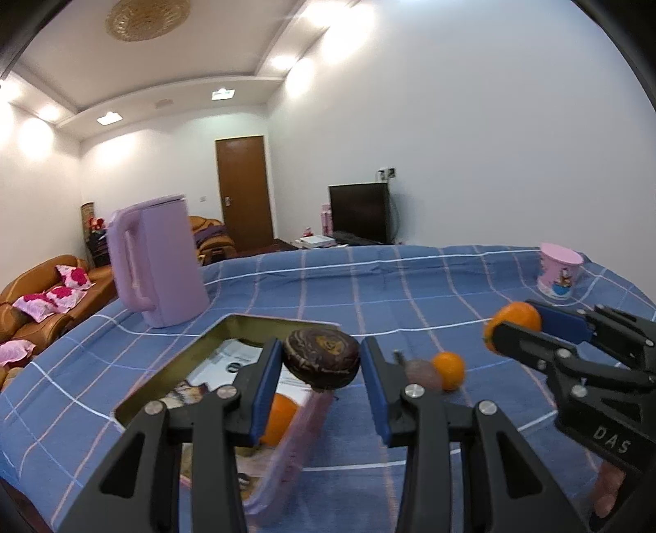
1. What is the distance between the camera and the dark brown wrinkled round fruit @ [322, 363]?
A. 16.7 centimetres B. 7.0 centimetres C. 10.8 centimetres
C
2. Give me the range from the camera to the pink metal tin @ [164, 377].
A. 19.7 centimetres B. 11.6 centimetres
A
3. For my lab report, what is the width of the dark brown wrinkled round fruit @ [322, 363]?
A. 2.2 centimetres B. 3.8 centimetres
B
